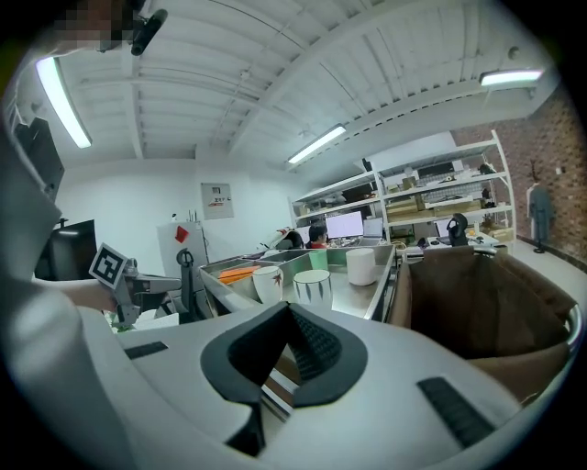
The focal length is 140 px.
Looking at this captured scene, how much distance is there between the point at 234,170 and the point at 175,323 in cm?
232.9

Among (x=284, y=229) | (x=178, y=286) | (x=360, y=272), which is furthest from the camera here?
(x=284, y=229)

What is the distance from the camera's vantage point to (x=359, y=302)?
0.923 feet

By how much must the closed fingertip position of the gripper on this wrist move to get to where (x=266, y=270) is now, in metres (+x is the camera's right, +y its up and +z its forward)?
(-0.058, -0.052, 0.265)

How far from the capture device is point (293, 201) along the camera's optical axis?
323.0cm

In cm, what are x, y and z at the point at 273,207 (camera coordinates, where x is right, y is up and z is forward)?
(-35.0, 55.4, 296.8)

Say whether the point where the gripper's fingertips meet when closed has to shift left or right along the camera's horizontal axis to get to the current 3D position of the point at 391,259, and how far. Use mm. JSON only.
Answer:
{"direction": "right", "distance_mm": 265}

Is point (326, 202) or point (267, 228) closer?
point (267, 228)

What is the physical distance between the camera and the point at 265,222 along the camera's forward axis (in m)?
2.724

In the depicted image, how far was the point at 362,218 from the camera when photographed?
1.858 meters

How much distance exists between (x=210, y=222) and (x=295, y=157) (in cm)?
180.2

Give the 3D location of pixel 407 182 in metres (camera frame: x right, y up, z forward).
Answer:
(1.811, 0.772, 1.676)

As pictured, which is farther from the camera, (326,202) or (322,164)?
(326,202)

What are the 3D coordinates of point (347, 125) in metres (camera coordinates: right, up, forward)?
(1.051, 1.965, 2.054)

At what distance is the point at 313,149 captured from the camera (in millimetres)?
2088

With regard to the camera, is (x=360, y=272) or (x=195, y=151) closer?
(x=360, y=272)

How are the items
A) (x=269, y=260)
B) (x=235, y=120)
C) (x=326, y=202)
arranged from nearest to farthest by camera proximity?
1. (x=269, y=260)
2. (x=235, y=120)
3. (x=326, y=202)

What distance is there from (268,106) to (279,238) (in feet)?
5.060

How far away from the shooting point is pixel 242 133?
169.7 cm

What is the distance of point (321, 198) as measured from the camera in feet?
11.322

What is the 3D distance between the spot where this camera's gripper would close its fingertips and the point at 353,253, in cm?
33.2

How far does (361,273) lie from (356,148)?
307.8cm

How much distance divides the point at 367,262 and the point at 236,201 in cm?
226.3

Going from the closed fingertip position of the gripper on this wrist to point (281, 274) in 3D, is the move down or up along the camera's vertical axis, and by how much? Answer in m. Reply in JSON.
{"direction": "down", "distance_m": 0.066}

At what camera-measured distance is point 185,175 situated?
5.963 ft

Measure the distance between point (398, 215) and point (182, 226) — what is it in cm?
286.3

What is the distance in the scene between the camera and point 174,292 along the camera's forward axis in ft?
3.954
